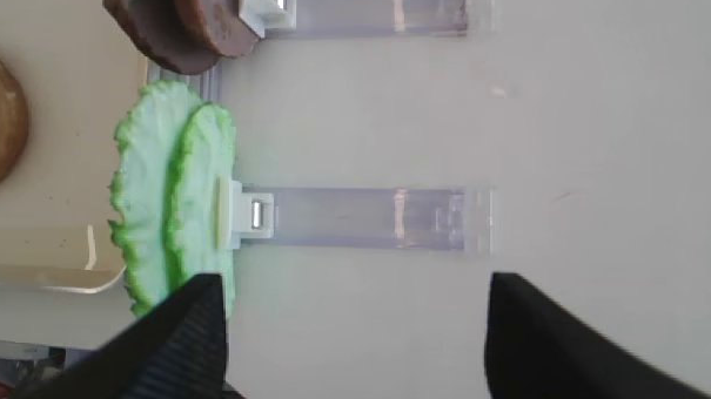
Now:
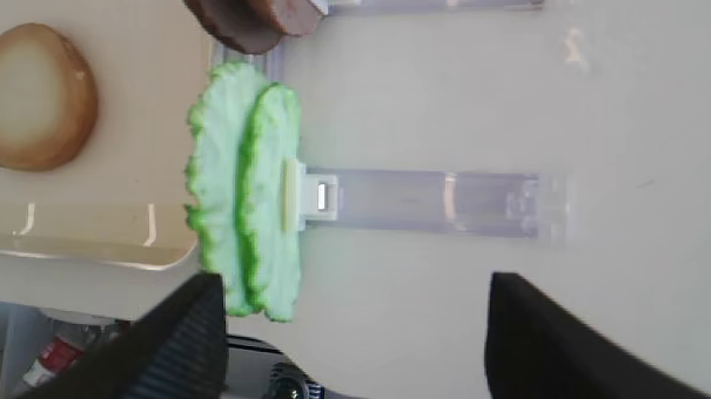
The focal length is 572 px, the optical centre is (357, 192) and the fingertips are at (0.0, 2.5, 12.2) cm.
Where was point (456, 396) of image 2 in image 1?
out of view
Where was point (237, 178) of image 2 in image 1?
[165, 194]
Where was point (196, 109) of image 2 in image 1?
[124, 125]
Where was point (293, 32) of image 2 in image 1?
[227, 53]
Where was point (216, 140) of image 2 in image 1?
[144, 156]
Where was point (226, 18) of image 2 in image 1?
[160, 38]
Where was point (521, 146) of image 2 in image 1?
[448, 163]
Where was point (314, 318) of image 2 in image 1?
[251, 337]
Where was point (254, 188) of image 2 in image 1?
[183, 204]
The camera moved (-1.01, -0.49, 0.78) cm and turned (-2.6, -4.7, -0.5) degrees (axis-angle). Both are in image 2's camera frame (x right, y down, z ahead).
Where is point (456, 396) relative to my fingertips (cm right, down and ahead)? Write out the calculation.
Same point in image 1: out of view, so can't triangulate
Depth ≈ 31.3 cm
Right of the camera = (x − centre x) × depth / focal length = (456 − 357) × 31.3 / 572 = 5.4 cm
Down from the camera = (y − centre y) × depth / focal length = (396 − 192) × 31.3 / 572 = 11.2 cm
From the fingertips = (right, down, depth) − fingertips = (5.4, 11.2, 31.3) − (0.0, 2.5, 12.2) = (5.4, 8.7, 19.1) cm
If I closed now, would that point be between the fingertips? no
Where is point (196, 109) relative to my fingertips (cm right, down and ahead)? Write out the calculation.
Same point in image 1: (124, 125)
Lens distortion: small
With the camera's turn undone = (124, 125) rotated by (2.6, 4.7, 0.5) degrees = (176, 99)
Shift in x = 176 − 196 = -20 px
Pixels from centre = 176 − 357 = -181 px
Depth = (focal length × move right − pixels from centre × move ahead) / shift = (572 × (-1.01) − (-181) × 0.78) / (-20) = (-577.72 − (-141.18)) / (-20) = -436.54 / (-20) = 21.8 cm
Right of the camera = (x − centre x) × depth / focal length = (196 − 357) × 21.8 / 572 = -6.1 cm
Down from the camera = (y − centre y) × depth / focal length = (109 − 192) × 21.8 / 572 = -3.2 cm
From the fingertips = (right, down, depth) − fingertips = (-6.1, -3.2, 21.8) − (0.0, 2.5, 12.2) = (-6.1, -5.7, 9.6) cm
If I closed now, would that point be between the fingertips? no
